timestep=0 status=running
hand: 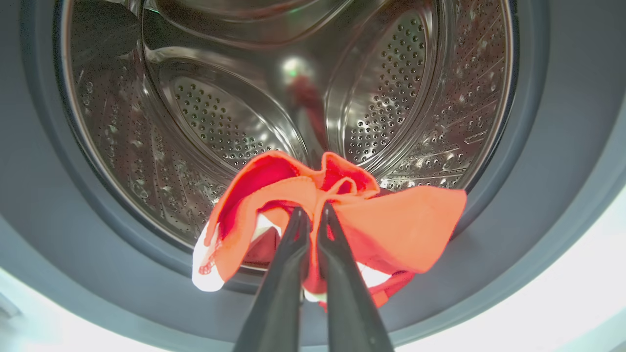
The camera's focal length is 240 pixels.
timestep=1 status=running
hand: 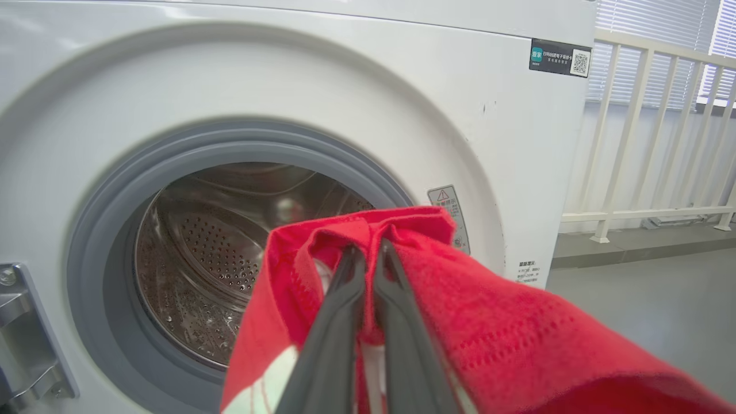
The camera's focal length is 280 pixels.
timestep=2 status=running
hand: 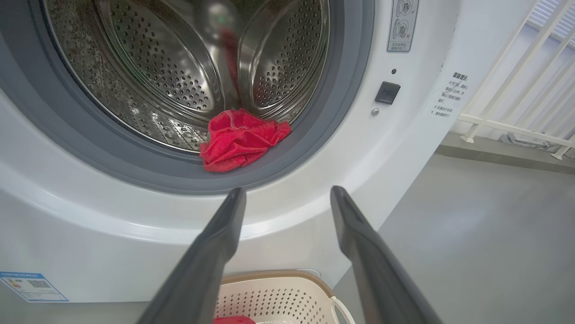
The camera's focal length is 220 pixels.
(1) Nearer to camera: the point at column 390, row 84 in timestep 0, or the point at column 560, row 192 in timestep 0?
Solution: The point at column 560, row 192 in timestep 0
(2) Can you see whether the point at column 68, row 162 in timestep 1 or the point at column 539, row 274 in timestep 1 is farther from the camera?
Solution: The point at column 539, row 274 in timestep 1
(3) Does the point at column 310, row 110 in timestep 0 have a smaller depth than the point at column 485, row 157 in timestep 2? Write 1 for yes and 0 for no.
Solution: 1
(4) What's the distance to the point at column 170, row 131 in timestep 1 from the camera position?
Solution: Approximately 19 cm
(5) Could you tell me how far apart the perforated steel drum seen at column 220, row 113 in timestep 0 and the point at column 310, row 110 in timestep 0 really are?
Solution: Approximately 15 cm
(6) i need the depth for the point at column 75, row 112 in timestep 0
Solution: Approximately 15 cm
